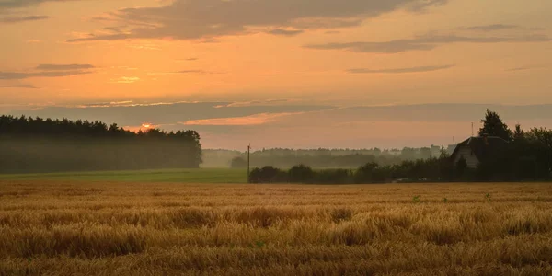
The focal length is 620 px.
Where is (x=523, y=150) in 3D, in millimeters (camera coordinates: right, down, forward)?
(30225, 1514, 75438)

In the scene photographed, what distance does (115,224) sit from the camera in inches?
534

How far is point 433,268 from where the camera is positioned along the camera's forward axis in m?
7.66

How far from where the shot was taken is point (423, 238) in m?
11.3

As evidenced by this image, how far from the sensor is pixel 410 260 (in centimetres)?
795

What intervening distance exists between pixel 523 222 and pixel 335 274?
673cm

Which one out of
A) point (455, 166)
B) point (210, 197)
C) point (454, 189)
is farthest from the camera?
point (455, 166)

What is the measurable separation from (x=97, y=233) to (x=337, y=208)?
9139 millimetres

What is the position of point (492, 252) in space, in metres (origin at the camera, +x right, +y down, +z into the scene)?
(3.00, 1.58, 8.56)

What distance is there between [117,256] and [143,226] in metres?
4.26

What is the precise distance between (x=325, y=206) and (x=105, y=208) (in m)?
7.83

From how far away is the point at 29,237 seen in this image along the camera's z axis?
412 inches

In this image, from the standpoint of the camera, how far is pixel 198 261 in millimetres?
8203

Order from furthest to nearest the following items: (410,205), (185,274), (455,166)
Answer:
1. (455,166)
2. (410,205)
3. (185,274)

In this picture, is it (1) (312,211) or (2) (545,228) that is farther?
(1) (312,211)

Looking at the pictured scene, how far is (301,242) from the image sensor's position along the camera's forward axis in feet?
34.3

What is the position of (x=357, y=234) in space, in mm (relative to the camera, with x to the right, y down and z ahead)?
(1451, 1714, 11031)

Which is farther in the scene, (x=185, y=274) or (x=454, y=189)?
(x=454, y=189)

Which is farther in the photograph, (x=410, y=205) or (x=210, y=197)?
(x=210, y=197)

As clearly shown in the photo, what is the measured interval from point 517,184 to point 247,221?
5006 centimetres

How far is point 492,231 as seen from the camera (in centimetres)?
1182

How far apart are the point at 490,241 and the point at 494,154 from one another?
7074 centimetres

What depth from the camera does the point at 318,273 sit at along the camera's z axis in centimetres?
735
